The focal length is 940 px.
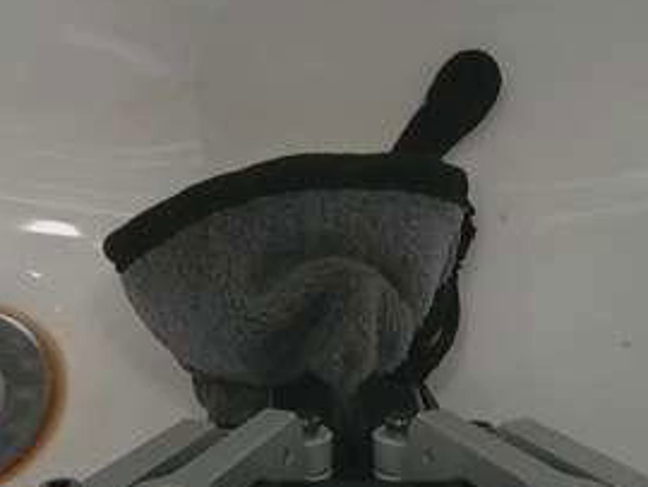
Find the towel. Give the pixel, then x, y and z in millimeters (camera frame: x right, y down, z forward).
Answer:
(294, 277), at (-7, 7, 204)

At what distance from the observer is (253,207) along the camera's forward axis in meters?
0.211

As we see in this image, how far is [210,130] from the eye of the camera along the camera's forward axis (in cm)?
26.3

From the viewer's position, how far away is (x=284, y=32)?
243 millimetres

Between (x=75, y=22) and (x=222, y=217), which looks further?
(x=75, y=22)

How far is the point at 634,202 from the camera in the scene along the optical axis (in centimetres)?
24.0

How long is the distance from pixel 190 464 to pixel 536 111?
0.139 metres

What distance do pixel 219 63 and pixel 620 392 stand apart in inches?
5.27

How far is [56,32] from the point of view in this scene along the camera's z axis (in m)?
0.253

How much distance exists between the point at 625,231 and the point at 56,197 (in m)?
0.162

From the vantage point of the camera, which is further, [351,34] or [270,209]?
[351,34]

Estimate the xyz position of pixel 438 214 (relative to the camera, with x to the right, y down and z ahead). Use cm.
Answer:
(2.6, -0.7, 22.0)

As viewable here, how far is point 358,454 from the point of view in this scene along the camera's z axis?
0.580 feet

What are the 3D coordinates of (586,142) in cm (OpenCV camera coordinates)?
(6.7, -2.6, 24.1)

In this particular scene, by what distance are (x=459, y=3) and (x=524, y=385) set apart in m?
0.099

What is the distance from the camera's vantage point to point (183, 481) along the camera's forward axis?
136 millimetres

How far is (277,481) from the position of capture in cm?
15.3
